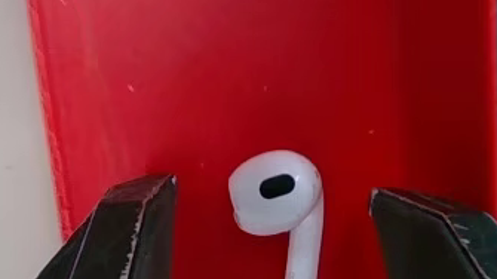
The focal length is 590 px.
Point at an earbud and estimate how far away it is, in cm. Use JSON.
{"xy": [275, 189], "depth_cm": 10.8}
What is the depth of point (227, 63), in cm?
10.8
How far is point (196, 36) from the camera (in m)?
0.11
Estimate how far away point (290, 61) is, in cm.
10.9
